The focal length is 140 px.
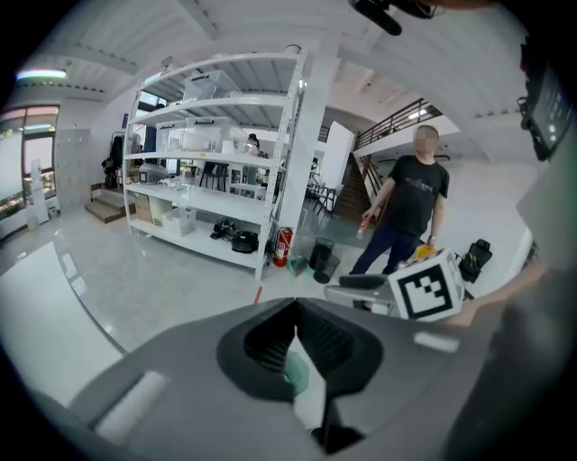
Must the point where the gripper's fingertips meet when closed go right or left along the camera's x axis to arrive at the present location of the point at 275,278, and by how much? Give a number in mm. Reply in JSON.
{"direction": "left", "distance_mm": 175}

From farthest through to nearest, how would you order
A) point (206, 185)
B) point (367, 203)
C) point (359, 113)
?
point (359, 113), point (367, 203), point (206, 185)

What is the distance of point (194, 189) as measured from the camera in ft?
4.44

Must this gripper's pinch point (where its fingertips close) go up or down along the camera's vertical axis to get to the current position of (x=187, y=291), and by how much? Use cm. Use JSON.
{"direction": "down", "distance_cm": 44.7}

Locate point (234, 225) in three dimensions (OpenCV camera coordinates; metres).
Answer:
(-0.686, -0.047, 1.545)

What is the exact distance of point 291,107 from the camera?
708mm

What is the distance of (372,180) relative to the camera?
418.6cm

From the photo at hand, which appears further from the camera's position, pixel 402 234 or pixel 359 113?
pixel 359 113

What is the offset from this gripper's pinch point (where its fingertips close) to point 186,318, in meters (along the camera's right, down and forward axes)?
(-0.735, 0.555, 0.581)

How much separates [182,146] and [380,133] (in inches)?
252.41

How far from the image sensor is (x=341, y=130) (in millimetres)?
3456

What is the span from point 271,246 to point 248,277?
410mm

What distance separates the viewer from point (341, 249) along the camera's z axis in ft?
5.63

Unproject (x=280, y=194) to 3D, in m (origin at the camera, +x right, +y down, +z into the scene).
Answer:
(-0.126, -0.373, 1.434)

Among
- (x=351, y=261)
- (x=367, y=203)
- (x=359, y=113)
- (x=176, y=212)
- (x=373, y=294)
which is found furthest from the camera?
(x=359, y=113)

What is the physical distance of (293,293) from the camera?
3.788 ft

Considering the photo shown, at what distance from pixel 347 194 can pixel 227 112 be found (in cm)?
388.0

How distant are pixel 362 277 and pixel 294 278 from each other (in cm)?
116.0

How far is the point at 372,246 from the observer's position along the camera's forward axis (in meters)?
1.16

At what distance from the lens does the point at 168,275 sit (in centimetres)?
94.2

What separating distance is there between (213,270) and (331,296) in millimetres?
1295

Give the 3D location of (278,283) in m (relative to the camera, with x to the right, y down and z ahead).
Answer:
(-0.136, 0.505, 1.224)

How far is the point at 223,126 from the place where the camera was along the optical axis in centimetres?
82.4

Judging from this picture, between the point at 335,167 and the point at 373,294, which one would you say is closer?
the point at 373,294

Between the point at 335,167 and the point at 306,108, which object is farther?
the point at 335,167

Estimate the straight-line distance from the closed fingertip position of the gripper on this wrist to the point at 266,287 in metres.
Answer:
1.16

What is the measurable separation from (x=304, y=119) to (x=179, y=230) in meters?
1.66
